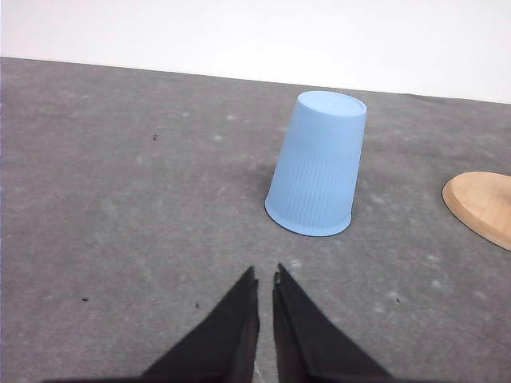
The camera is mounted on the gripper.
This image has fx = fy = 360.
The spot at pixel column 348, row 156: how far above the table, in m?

It's 0.076 m up.

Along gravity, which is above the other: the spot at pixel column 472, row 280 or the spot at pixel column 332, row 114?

It's the spot at pixel column 332, row 114.

